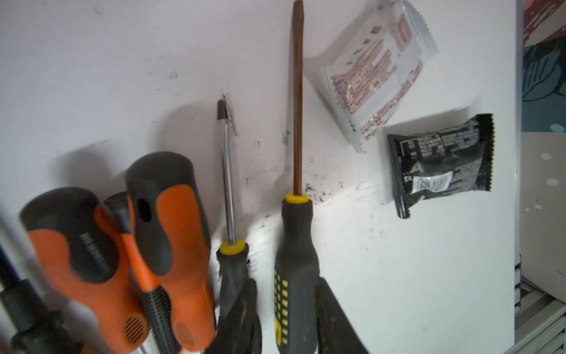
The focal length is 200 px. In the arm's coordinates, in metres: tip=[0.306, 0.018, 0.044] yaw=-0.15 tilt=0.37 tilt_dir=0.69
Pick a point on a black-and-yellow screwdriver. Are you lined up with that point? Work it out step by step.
Black-and-yellow screwdriver: pixel (297, 270)
Spot straight below the gripper: (277, 266)
Error right in the picture ≈ 0.010 m
Error up in the picture ≈ 0.001 m
Picture right, in the arm's axes = (cos(yaw), sin(yaw)) = (cos(-0.15), sin(-0.15)) = (0.989, -0.149)
Picture up, in the arm's axes = (-sin(yaw), cos(yaw)) = (0.149, 0.989)
Move = error right * picture right + error up * picture up = 0.010 * (0.989, -0.149) + 0.001 * (0.149, 0.989) = (0.010, -0.001) m
Target = tip + move = (0.306, 0.018) + (0.010, -0.001) = (0.316, 0.017) m
Distance to move = sqrt(0.010^2 + (-0.001)^2) = 0.010 m
Lined up (within 0.02 m)? 0.010 < 0.02, so yes
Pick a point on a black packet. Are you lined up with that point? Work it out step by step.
Black packet: pixel (441, 162)
Spot straight below the gripper: (277, 266)
Error right in the picture ≈ 0.107 m
Error up in the picture ≈ 0.052 m
Picture right, in the arm's axes = (cos(yaw), sin(yaw)) = (cos(-0.15), sin(-0.15)) = (0.989, -0.149)
Picture up, in the arm's axes = (-sin(yaw), cos(yaw)) = (0.149, 0.989)
Move = error right * picture right + error up * picture up = 0.107 * (0.989, -0.149) + 0.052 * (0.149, 0.989) = (0.114, 0.035) m
Target = tip + move = (0.306, 0.018) + (0.114, 0.035) = (0.420, 0.053) m
Distance to move = sqrt(0.114^2 + 0.035^2) = 0.119 m
Lined up (within 0.02 m)? 0.119 >= 0.02, so no
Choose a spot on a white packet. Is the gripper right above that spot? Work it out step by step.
White packet: pixel (364, 85)
Spot straight below the gripper: (277, 266)
Error right in the picture ≈ 0.046 m
Error up in the picture ≈ 0.091 m
Picture right, in the arm's axes = (cos(yaw), sin(yaw)) = (cos(-0.15), sin(-0.15)) = (0.989, -0.149)
Picture up, in the arm's axes = (-sin(yaw), cos(yaw)) = (0.149, 0.989)
Move = error right * picture right + error up * picture up = 0.046 * (0.989, -0.149) + 0.091 * (0.149, 0.989) = (0.059, 0.083) m
Target = tip + move = (0.306, 0.018) + (0.059, 0.083) = (0.365, 0.101) m
Distance to move = sqrt(0.059^2 + 0.083^2) = 0.102 m
Lined up (within 0.02 m)? 0.102 >= 0.02, so no
